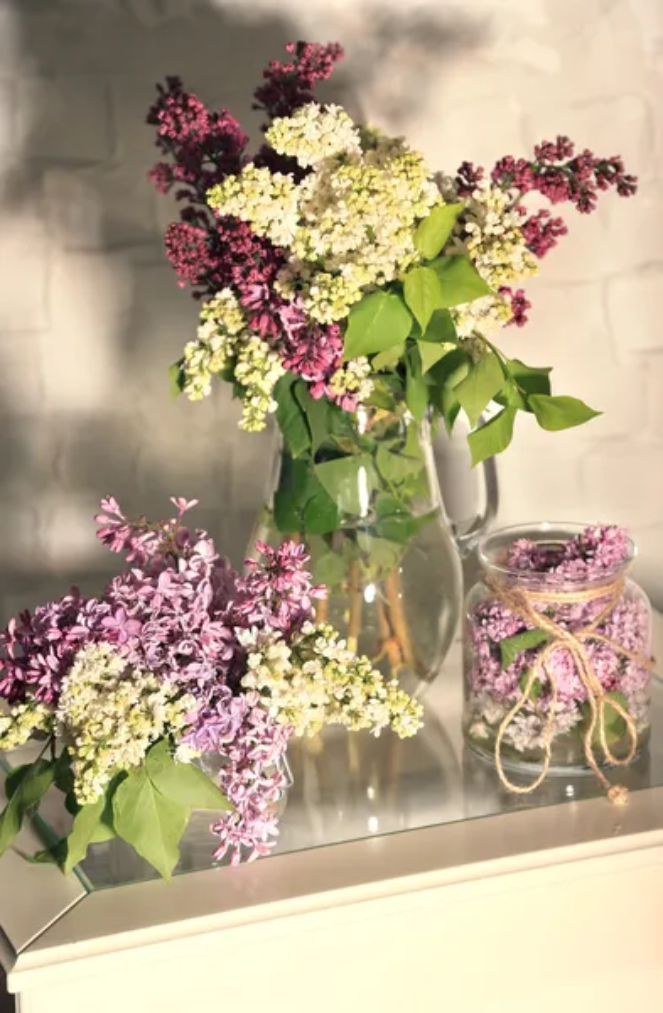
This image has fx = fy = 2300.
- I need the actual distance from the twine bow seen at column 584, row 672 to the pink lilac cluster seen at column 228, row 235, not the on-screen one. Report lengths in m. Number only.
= 0.392
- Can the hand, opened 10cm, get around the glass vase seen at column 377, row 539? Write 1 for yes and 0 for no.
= 0
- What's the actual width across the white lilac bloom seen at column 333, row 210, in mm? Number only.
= 125
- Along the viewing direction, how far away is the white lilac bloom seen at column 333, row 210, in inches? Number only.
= 59.8
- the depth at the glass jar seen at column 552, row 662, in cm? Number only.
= 161.0
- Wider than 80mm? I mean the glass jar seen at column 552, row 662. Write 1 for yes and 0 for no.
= 1
